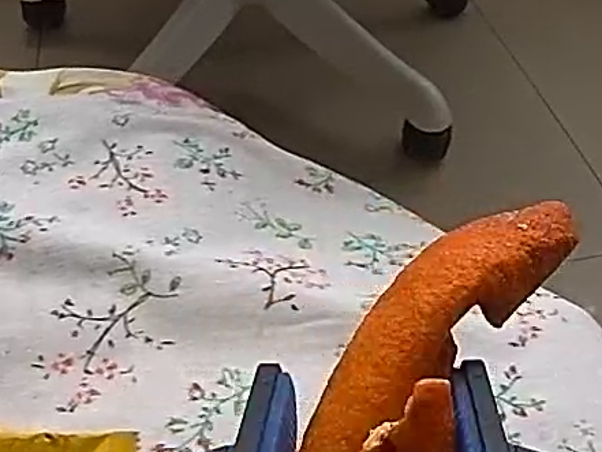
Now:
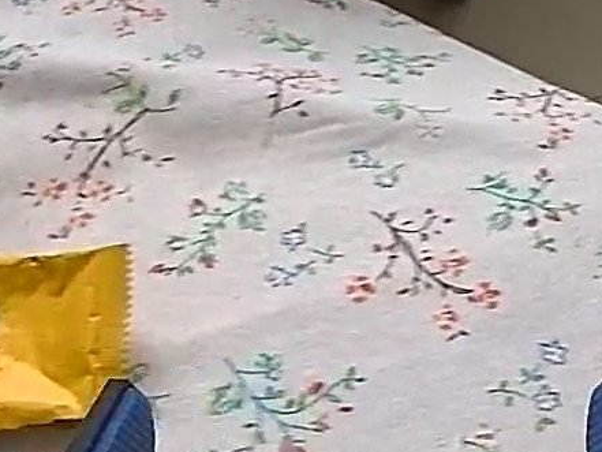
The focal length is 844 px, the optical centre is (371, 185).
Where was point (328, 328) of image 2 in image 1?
out of view
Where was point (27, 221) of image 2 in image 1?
[37, 393]
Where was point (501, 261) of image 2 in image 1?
out of view
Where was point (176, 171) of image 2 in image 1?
[176, 355]
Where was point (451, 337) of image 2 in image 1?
out of view
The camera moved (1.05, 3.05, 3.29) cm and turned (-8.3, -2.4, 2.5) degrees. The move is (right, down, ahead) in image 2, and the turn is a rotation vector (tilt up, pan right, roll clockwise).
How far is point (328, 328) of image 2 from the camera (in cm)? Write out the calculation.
Same point in image 1: out of view, so can't triangulate
Depth by eye ≈ 28.7 cm
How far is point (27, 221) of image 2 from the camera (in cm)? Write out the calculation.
Same point in image 1: (37, 393)
Lens distortion: too large to triangulate
Depth by eye ≈ 31.5 cm
